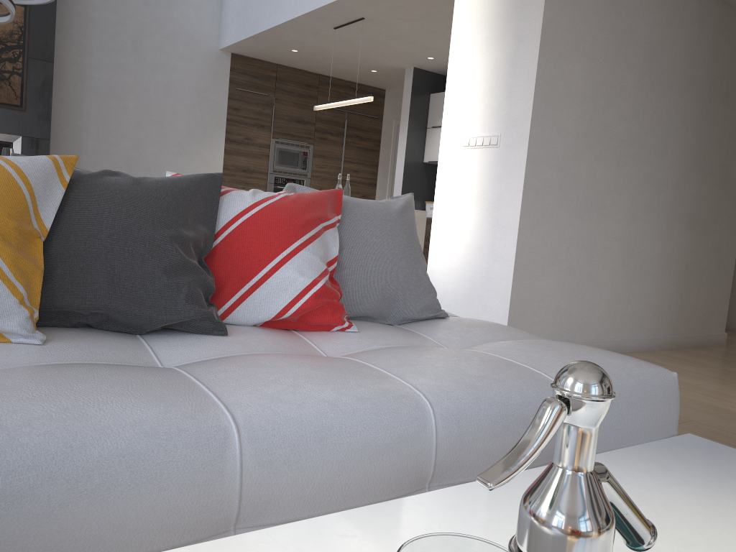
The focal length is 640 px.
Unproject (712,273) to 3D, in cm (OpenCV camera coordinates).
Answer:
(265, -2, 490)

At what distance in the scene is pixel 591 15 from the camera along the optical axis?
12.2 ft

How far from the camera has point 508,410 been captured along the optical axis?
1.37 meters

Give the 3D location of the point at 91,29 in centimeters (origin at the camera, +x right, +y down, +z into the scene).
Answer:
(-284, -253, 656)

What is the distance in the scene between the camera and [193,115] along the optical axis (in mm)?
7271

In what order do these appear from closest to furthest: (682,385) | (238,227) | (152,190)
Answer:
(152,190) → (238,227) → (682,385)

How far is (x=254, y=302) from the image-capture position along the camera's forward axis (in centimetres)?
168

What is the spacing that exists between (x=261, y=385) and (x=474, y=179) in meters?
2.96

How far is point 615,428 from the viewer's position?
1592 millimetres

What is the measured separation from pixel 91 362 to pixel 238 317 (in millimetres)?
457

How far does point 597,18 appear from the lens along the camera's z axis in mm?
3751

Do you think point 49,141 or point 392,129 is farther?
point 392,129

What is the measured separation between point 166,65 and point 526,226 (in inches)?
199

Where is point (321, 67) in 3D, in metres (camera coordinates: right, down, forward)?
(-0.56, -2.53, 7.73)

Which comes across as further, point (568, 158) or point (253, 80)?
point (253, 80)

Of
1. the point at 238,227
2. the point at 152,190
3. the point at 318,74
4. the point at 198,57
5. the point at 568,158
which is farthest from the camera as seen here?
the point at 318,74

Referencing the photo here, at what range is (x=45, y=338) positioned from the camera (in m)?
1.32

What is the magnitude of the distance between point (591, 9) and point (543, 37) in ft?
1.51

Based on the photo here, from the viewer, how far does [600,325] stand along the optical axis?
164 inches

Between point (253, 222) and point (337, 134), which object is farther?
point (337, 134)

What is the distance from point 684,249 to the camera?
4625mm

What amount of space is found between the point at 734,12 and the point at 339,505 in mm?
4962

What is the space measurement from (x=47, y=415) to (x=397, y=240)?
1.28 metres
